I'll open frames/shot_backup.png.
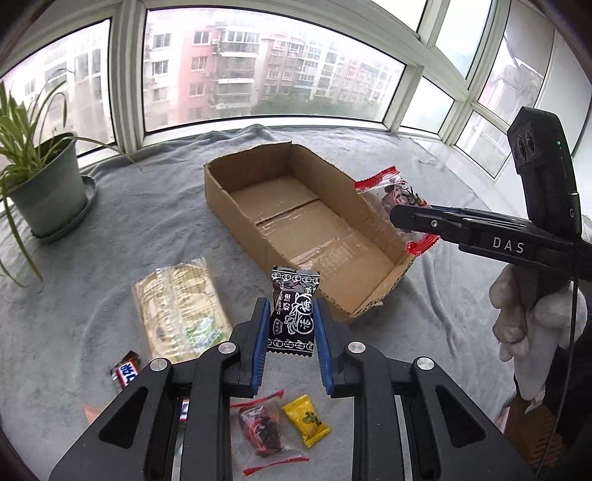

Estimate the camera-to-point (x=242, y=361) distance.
~7.2 cm
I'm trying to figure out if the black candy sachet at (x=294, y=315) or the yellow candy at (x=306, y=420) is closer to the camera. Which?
the black candy sachet
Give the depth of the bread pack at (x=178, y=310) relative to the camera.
~17.0 cm
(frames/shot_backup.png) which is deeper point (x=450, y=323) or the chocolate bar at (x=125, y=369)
point (x=450, y=323)
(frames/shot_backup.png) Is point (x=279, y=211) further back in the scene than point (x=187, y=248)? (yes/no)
yes
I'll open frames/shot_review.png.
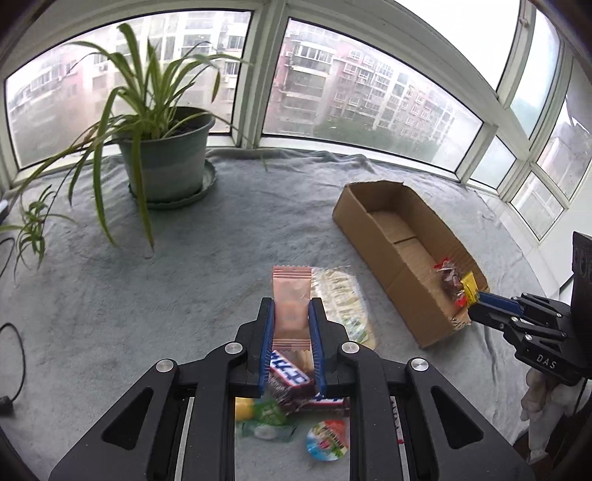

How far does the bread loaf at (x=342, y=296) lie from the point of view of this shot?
~22.2 cm
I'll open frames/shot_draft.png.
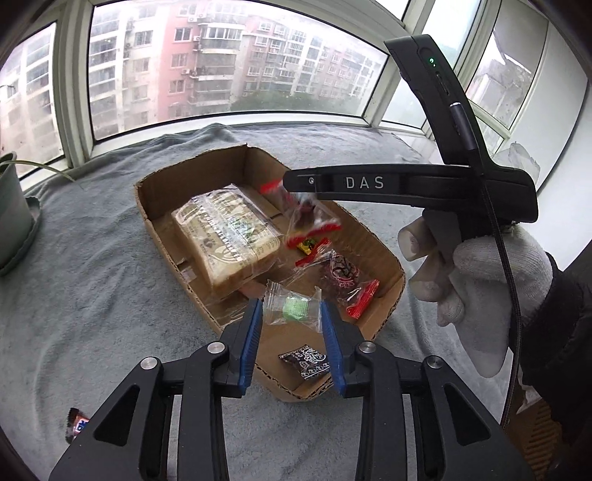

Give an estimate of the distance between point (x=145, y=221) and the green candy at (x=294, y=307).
~14.7 cm
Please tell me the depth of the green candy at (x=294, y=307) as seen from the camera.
~12.1 cm
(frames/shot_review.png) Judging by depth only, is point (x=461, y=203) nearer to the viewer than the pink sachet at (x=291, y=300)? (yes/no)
no
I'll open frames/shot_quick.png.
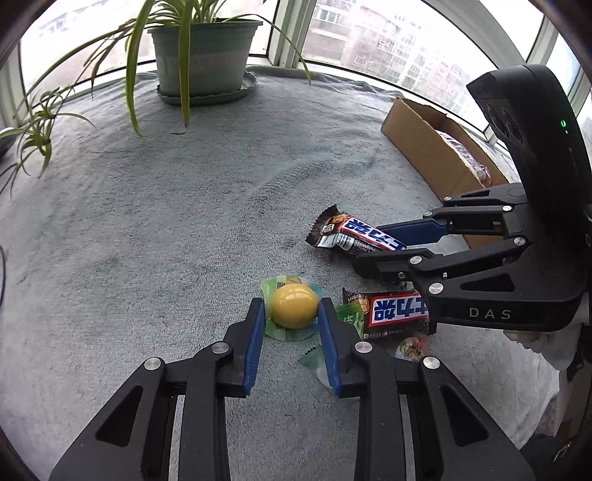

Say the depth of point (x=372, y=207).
~19.7 cm
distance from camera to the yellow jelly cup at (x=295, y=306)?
~11.8 cm
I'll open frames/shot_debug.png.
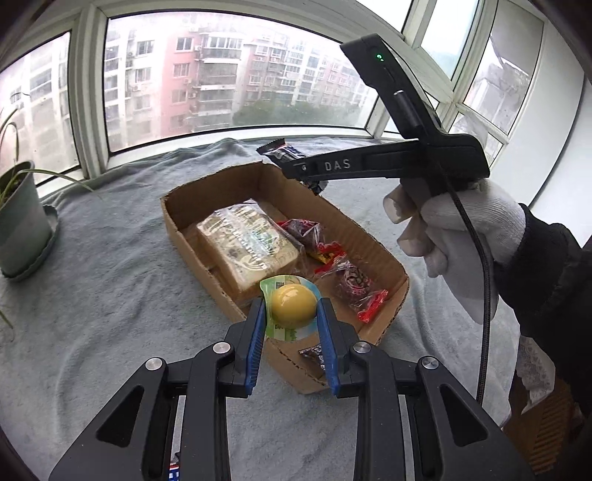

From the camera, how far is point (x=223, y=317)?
~21.7 cm
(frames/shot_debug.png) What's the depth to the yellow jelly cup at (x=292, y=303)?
~11.8 cm
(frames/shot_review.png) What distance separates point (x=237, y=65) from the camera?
~33.1 cm
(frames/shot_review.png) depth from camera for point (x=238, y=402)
~15.2 cm
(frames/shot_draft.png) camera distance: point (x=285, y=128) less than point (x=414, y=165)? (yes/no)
no
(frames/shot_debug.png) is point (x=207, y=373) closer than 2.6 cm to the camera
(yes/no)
no
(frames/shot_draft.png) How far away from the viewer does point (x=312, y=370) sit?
~14.4 cm
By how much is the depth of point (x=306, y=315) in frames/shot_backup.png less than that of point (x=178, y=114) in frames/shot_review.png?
17.5 cm
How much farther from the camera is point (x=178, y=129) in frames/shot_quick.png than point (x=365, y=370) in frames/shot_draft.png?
13.5 cm
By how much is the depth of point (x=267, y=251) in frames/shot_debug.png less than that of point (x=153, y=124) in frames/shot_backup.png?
14.3 cm
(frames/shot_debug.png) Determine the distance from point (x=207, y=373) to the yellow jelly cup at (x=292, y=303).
~6.3 cm
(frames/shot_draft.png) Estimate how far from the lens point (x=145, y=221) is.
~16.8 cm
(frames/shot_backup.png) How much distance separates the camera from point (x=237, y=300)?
~22.8 cm
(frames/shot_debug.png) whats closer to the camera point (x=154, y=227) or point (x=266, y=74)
point (x=154, y=227)
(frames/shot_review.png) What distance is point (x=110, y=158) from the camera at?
~32.5 cm
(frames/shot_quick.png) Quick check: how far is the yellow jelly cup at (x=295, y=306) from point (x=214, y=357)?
~5.6 cm
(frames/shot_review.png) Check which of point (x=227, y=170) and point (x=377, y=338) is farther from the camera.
point (x=227, y=170)
